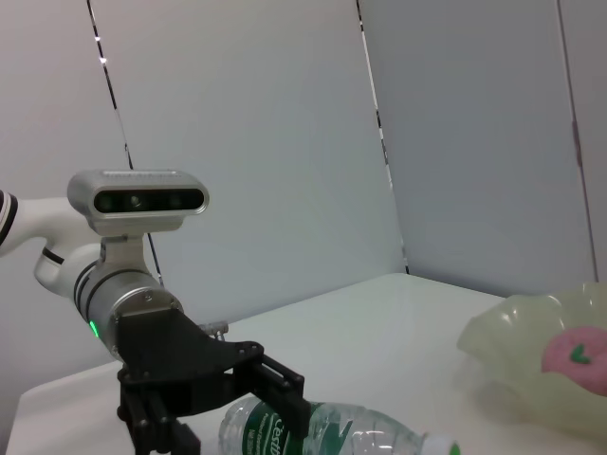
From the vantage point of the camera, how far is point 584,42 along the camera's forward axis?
0.559 metres

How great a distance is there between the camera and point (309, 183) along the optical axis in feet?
3.028

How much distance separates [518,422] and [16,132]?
0.696 m

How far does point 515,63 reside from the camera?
25.45 inches

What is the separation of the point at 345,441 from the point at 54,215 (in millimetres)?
333

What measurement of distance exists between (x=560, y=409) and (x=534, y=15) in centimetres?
40.6

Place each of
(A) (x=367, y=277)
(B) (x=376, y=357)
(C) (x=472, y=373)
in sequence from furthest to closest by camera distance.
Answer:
(A) (x=367, y=277) > (B) (x=376, y=357) > (C) (x=472, y=373)

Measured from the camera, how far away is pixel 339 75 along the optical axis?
3.028 ft

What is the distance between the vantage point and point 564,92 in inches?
23.44

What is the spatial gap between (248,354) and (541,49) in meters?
0.450

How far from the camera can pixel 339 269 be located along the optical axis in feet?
3.129

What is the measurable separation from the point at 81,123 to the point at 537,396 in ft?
2.186

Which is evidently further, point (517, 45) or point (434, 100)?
point (434, 100)

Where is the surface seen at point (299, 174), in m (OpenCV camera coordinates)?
(-0.017, -0.087, 0.916)

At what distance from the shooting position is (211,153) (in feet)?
2.831

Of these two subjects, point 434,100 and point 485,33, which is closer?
point 485,33

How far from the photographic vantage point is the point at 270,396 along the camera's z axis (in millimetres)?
384

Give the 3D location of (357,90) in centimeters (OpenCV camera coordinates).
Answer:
(7.7, -22.6, 93.7)

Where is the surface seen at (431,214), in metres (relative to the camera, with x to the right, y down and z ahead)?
(0.186, -0.022, 0.883)

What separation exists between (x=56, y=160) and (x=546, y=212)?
2.080 feet

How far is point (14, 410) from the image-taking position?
78.7 centimetres

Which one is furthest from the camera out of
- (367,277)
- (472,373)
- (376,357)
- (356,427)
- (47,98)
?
(367,277)
